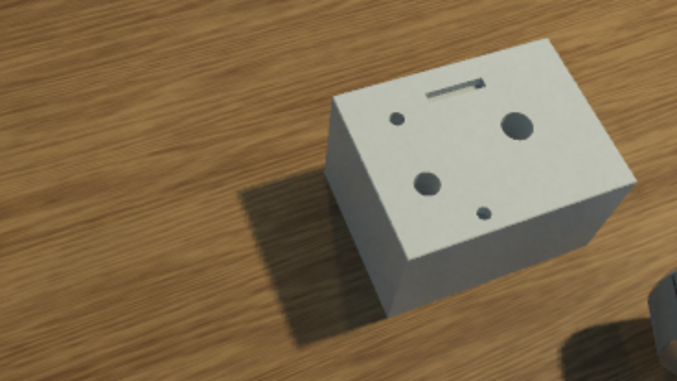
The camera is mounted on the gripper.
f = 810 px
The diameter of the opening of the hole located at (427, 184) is 11 millimeters.
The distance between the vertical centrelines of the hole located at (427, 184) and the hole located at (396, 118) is 33 millimeters.
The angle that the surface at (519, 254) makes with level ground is 90 deg.
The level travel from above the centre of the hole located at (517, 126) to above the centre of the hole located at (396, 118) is 52 millimeters.
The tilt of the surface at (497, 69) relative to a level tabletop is 0 deg.
